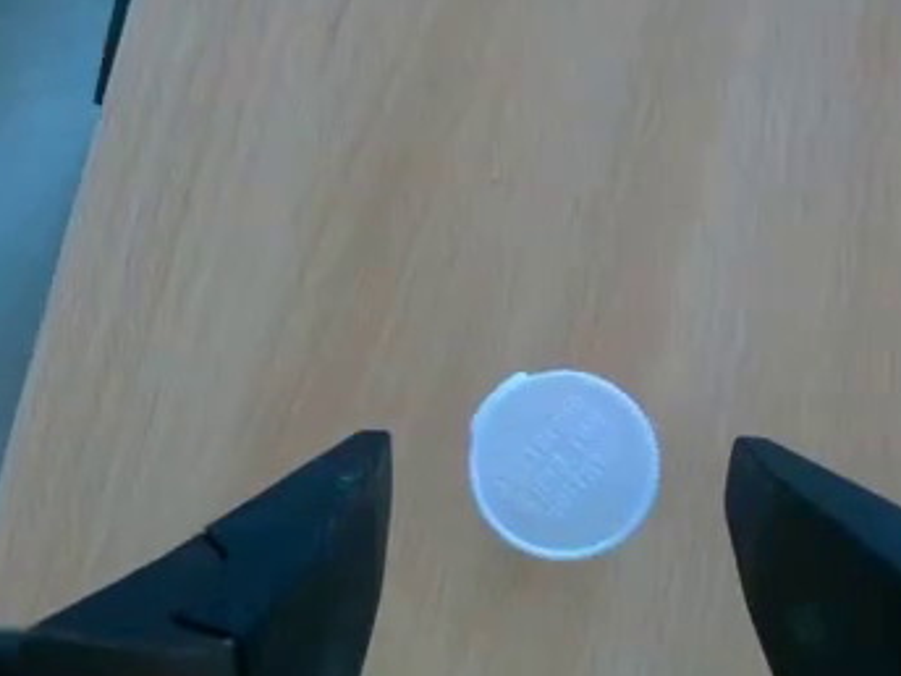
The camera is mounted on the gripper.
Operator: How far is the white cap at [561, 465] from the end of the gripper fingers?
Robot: 0.4 in
